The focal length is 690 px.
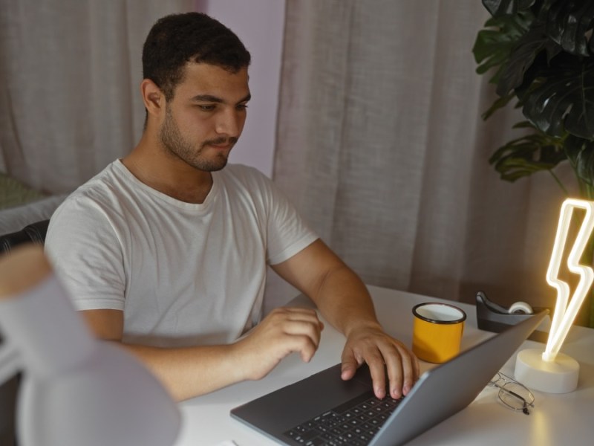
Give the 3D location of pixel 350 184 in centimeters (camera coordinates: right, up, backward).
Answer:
(17, 12, -214)

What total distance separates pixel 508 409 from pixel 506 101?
925mm

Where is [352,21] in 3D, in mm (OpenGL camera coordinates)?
(162, 590, -2012)

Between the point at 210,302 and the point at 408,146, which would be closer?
the point at 210,302

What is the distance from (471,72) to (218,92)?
0.94m

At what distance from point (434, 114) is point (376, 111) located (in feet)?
0.57

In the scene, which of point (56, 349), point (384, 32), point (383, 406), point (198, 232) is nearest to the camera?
point (56, 349)

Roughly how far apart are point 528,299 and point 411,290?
38cm

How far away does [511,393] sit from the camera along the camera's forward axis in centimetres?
112

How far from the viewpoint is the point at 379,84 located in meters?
2.05

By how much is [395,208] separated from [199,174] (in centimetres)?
88

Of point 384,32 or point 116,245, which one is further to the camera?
point 384,32

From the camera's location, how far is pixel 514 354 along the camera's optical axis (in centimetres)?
129

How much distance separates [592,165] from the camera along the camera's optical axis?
149cm

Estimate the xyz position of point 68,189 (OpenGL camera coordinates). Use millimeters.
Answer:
(-774, 112, -2330)

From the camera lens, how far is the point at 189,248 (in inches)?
53.4

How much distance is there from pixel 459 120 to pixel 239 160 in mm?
700

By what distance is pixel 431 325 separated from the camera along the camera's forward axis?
121cm

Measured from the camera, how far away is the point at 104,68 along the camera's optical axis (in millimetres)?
2172

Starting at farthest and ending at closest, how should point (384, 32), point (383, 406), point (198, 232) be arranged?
1. point (384, 32)
2. point (198, 232)
3. point (383, 406)

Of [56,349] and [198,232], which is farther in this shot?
[198,232]

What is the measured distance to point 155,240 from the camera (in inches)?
51.1

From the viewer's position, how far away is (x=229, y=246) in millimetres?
1443
